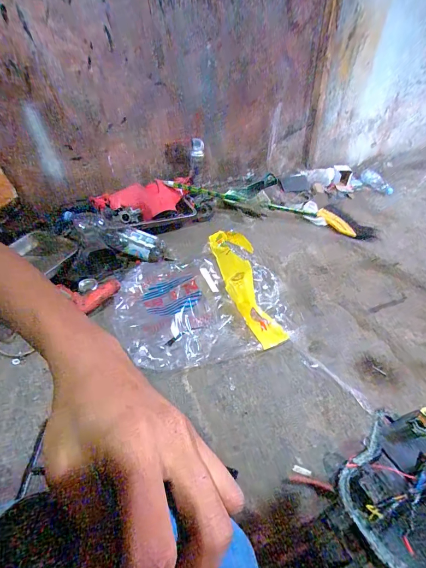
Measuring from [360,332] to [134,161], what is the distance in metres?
1.077

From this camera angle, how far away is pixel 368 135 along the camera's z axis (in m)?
1.801

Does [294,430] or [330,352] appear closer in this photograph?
[294,430]

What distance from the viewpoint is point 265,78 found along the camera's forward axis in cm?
124.4

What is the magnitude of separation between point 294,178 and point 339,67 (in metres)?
0.502

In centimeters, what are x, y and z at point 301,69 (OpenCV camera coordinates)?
(37.8, -91.5, 130.1)

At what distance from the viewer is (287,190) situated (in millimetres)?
1659

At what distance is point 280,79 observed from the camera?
1.275m

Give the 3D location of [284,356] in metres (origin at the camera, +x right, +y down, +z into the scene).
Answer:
(0.187, 0.190, 0.804)

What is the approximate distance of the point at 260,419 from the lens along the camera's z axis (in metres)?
0.693

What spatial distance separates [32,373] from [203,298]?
476mm

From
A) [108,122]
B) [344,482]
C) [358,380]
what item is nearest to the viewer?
[344,482]

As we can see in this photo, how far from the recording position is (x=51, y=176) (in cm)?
117.2

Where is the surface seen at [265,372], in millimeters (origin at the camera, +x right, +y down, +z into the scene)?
(132, 224, 775)

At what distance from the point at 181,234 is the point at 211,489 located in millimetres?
1100

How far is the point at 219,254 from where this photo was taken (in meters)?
1.007

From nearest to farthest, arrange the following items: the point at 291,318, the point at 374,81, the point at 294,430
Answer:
the point at 294,430, the point at 291,318, the point at 374,81

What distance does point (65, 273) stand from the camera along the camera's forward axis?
90.3 centimetres

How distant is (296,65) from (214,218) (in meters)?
0.725

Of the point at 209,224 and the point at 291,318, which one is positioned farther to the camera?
the point at 209,224

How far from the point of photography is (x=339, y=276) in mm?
1103

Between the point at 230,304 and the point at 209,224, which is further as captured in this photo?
the point at 209,224

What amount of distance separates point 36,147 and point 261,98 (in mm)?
925
